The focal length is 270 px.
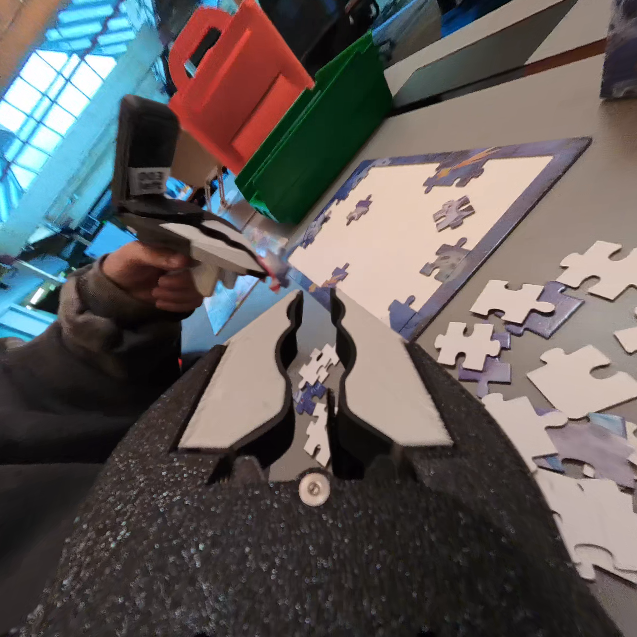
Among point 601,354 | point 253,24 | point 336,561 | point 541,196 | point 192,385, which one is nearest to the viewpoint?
point 336,561

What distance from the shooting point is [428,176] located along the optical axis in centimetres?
29.6

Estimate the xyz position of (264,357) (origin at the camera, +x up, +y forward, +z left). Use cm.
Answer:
(-1.3, 8.9, 1.8)

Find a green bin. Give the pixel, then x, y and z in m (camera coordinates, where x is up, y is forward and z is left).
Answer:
(310,155), at (0.264, 0.433, 0.013)

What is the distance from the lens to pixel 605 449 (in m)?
0.111

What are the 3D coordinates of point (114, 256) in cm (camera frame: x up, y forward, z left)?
(6.2, 27.1, 20.6)

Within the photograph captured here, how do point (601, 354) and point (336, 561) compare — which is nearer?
point (336, 561)

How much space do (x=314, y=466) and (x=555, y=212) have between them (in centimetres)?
24.8

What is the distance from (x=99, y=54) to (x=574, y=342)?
7432mm

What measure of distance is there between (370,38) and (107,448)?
65.6 cm

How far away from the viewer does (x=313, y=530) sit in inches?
1.82

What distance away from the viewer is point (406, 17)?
3397 millimetres

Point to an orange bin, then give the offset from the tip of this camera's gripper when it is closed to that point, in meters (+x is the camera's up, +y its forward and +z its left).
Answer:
(234,79), offset (0.500, 0.424, 0.180)

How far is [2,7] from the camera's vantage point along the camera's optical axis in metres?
3.004

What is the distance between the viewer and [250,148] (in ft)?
2.118

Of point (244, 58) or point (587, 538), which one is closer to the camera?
point (587, 538)

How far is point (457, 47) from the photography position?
41.2 centimetres

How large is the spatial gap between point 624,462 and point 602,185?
16.4 cm

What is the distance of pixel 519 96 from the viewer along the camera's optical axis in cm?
26.3

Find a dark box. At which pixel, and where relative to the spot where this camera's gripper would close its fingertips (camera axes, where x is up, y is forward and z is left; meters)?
(620,51), offset (0.159, 0.023, -0.199)
